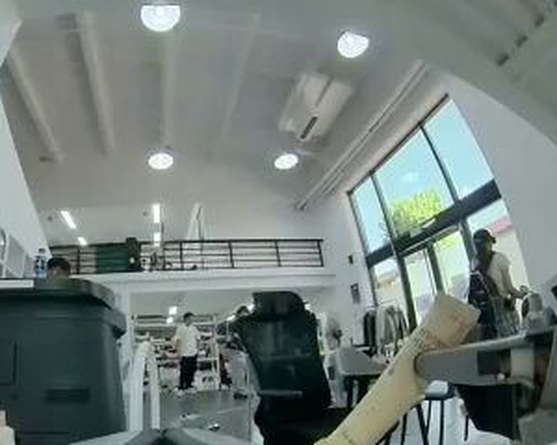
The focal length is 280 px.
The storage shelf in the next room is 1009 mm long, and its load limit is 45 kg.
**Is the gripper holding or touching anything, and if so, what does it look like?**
It appears to be gripping a pale yellow, tube-like item with some printing on it.

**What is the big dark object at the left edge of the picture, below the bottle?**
It is a large dark plastic bin or container with a lid.

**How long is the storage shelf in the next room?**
The storage shelf in the next room is 1009 mm long.

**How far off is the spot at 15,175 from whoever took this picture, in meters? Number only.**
2.06

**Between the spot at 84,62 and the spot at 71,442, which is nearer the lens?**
spot at 71,442

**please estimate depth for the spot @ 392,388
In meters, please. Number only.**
0.25

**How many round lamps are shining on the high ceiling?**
Four round lamps.

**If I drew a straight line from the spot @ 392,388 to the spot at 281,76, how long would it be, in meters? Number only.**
6.01

